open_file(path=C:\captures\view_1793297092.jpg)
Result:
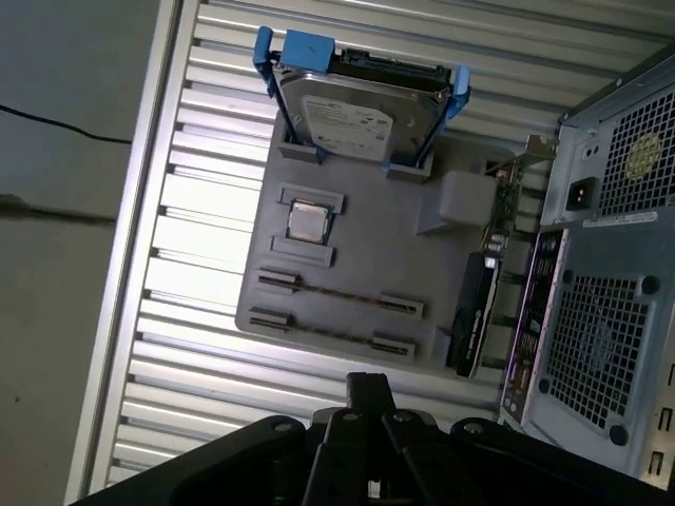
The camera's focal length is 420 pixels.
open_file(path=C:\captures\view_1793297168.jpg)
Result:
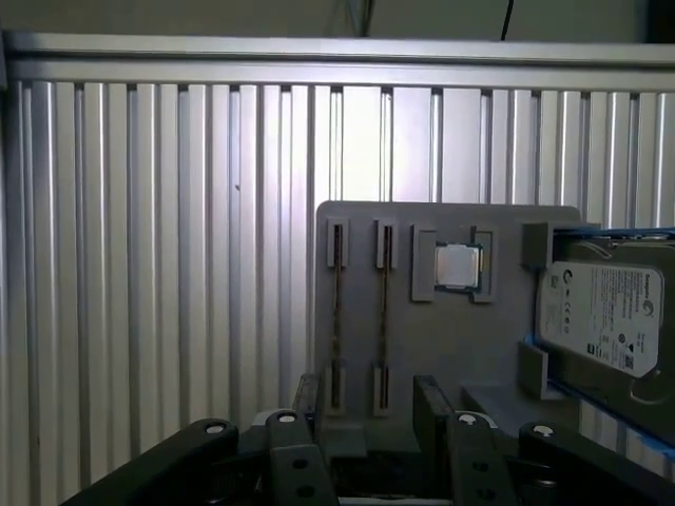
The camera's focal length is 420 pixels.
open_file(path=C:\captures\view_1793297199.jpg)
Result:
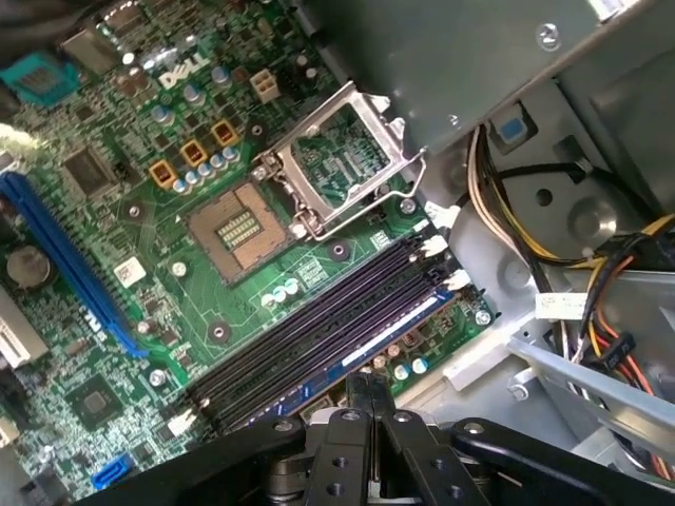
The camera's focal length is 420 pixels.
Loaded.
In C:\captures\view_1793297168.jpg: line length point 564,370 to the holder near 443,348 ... 84 millimeters
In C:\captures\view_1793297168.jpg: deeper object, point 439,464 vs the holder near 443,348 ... the holder near 443,348
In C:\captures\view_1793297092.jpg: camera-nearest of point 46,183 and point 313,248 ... point 313,248
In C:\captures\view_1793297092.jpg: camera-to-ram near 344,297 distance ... 367 millimeters
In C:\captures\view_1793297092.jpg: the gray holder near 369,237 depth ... 369 millimeters
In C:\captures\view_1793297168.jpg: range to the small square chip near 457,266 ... 314 millimeters
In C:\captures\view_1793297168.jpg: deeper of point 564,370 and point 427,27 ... point 427,27
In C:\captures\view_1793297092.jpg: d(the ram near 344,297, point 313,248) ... 51 millimeters
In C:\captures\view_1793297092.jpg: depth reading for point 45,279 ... 1186 millimeters
